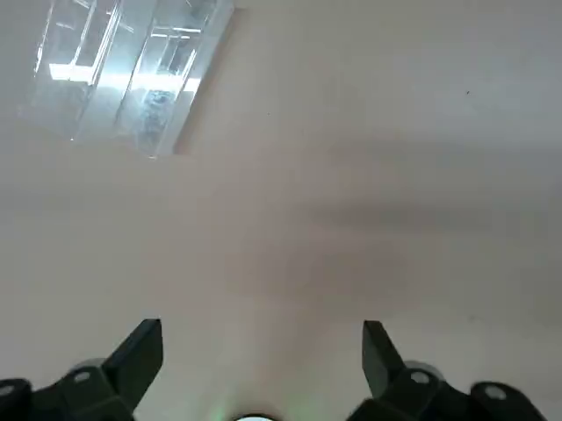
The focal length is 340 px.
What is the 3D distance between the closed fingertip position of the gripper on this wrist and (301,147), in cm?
40.8

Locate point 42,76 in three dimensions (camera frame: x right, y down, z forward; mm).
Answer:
(-359, -208, 505)

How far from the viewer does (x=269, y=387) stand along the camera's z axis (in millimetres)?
648

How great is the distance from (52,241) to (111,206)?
12.8cm

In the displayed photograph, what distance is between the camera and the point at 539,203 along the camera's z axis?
549 mm

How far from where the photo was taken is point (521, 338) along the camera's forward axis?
24.17 inches

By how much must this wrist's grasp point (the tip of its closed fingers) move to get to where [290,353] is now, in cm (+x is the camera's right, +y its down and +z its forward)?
(2.2, 20.5, 47.1)

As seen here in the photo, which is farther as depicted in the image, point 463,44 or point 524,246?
point 524,246

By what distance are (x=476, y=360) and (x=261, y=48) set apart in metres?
0.658

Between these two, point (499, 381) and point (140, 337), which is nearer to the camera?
point (140, 337)

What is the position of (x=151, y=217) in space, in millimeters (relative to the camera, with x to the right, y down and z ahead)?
(-218, 4, 565)

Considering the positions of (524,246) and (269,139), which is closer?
(269,139)

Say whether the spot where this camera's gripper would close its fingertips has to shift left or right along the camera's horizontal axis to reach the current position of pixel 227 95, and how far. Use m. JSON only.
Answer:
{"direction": "left", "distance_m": 0.074}

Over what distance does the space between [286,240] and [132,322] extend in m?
0.323

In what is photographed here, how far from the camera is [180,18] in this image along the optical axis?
483 mm

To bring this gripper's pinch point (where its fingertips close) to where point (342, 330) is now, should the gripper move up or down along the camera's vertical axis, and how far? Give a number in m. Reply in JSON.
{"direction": "down", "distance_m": 0.157}

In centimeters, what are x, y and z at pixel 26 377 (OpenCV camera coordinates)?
(-49.1, 31.2, 65.0)

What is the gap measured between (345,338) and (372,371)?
53.1 centimetres

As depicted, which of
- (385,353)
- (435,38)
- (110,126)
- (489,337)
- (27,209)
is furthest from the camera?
(489,337)

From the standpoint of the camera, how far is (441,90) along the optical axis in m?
0.506

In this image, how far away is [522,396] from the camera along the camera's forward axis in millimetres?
86

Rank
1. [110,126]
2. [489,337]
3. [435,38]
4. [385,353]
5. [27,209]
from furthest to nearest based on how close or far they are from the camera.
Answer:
[489,337] > [27,209] > [110,126] > [435,38] > [385,353]

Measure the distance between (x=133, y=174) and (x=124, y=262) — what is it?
15.7 centimetres

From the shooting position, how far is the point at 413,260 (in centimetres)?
57.8

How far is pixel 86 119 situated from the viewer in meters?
0.522

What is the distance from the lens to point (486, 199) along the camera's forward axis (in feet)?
1.801

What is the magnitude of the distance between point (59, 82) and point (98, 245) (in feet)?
0.857
